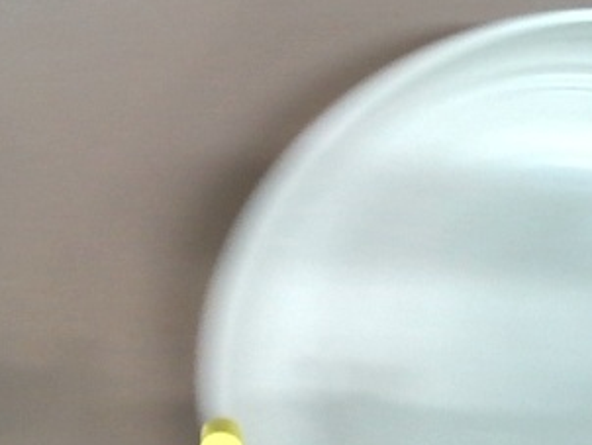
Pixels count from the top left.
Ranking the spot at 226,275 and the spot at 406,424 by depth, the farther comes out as the spot at 406,424.
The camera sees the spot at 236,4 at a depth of twenty-one centimetres.
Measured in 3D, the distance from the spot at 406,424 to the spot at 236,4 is thirteen centimetres.
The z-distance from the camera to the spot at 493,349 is twenty-three centimetres.
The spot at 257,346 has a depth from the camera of twenty-two centimetres.
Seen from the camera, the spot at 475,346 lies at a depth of twenty-three centimetres.
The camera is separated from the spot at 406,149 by twenty-one centimetres.
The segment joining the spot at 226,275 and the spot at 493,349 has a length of nine centimetres.
